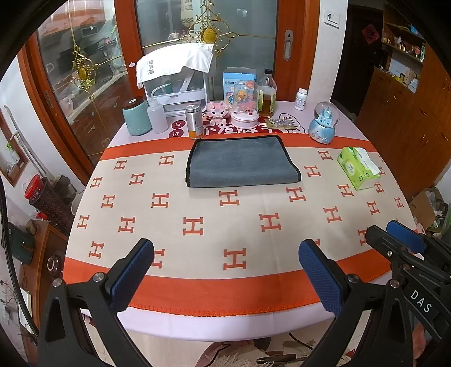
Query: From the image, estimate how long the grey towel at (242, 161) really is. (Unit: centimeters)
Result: about 29.7 centimeters
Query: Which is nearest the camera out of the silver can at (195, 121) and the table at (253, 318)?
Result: the table
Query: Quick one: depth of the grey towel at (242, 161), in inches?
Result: about 18.9 inches
